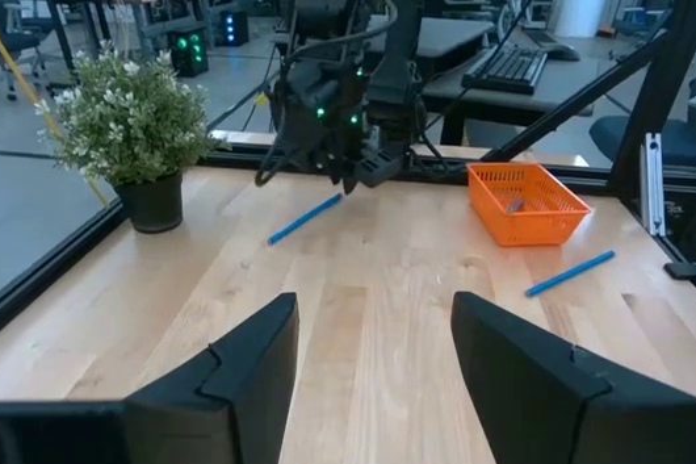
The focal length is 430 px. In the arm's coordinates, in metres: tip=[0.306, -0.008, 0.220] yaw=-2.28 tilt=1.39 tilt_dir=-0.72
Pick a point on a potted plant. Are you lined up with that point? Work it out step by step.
Potted plant: at (134, 137)
Going straight down, the gripper lands: below the picture
Error right in the picture ≈ -0.229 m
Error up in the picture ≈ 0.360 m
Picture right, in the arm's axes = (cos(yaw), sin(yaw)) = (cos(-2.28), sin(-2.28)) = (-0.651, -0.759)
Picture up, in the arm's axes = (-sin(yaw), cos(yaw)) = (0.759, -0.651)
Move = error right * picture right + error up * picture up = -0.229 * (-0.651, -0.759) + 0.360 * (0.759, -0.651) = (0.422, -0.061) m
New position = tip + move = (0.306, -0.008) + (0.422, -0.061) = (0.728, -0.069) m
Length of the move = sqrt(0.422^2 + (-0.061)^2) = 0.426 m
Lined up (within 0.02 m)? 0.426 >= 0.02, so no
